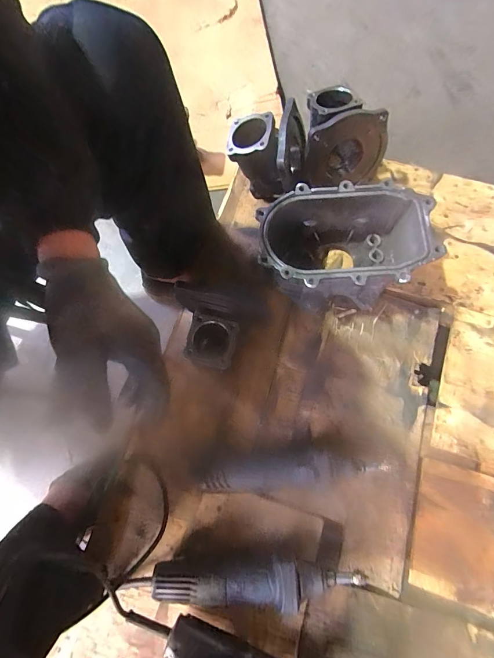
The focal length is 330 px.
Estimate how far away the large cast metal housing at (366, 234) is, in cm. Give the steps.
Opposite edges: (260, 245), (444, 245)
Physical size ≈ 31.6 cm
Size in pixels = 444 - 260 = 184 px
Depth = focal length * physical size / size in pixels = 330 * 31.6 / 184 = 56.7 cm
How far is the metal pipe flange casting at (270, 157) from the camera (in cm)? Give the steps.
Opposite edges: (240, 118), (273, 202)
Physical size ≈ 16.7 cm
Size in pixels = sqrt((273 - 240)^2 + (202 - 118)^2) = 90 px
Depth = focal length * physical size / size in pixels = 330 * 16.7 / 90 = 61.2 cm
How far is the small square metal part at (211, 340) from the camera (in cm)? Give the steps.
Opposite edges: (219, 315), (205, 367)
Physical size ≈ 7.7 cm
Size in pixels = sqrt((219 - 205)^2 + (367 - 315)^2) = 54 px
Depth = focal length * physical size / size in pixels = 330 * 7.7 / 54 = 47.1 cm
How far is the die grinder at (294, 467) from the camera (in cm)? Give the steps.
Opposite edges: (200, 483), (388, 465)
Physical size ≈ 29.1 cm
Size in pixels = sqrt((388 - 200)^2 + (483 - 465)^2) = 189 px
Depth = focal length * physical size / size in pixels = 330 * 29.1 / 189 = 50.8 cm
